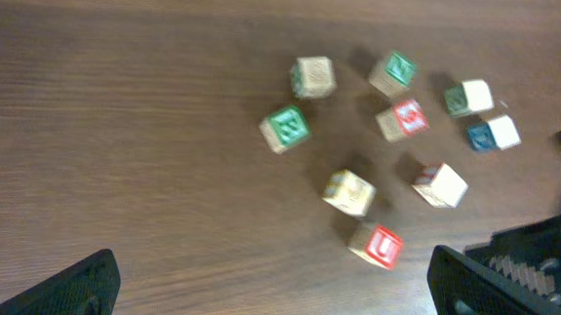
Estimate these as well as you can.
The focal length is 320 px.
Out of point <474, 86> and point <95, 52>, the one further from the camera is point <474, 86>.
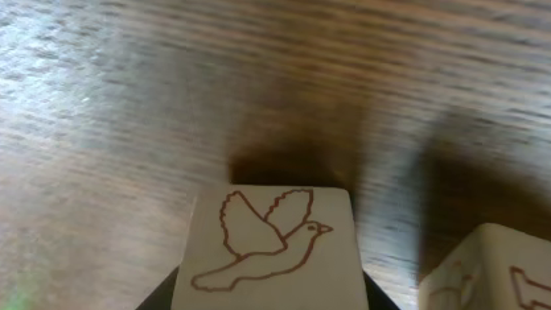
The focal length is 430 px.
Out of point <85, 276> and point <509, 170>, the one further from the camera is point <85, 276>.
